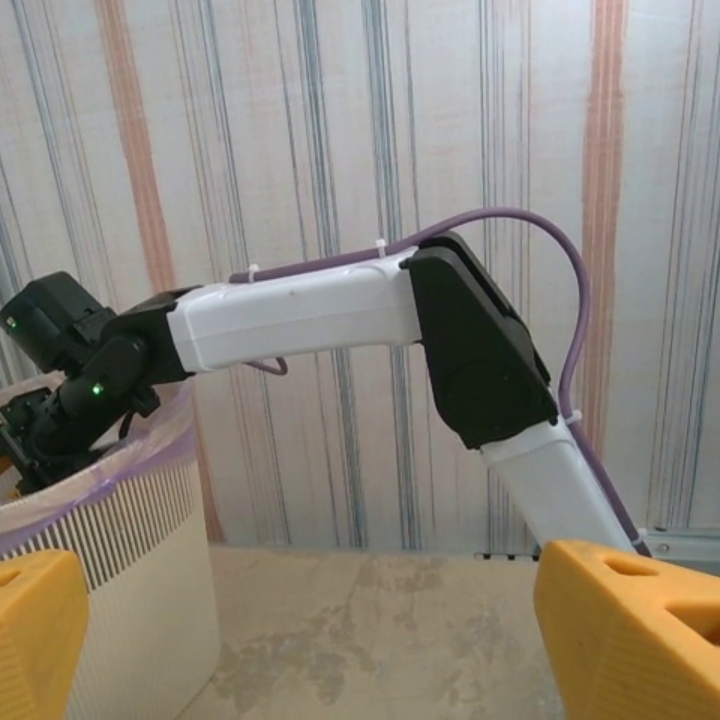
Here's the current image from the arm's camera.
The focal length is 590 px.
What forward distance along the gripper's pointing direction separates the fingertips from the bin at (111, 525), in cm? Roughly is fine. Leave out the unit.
28
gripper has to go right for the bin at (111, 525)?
Nope.
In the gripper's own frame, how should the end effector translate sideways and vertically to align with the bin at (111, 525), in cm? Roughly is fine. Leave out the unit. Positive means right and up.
[-15, -25]
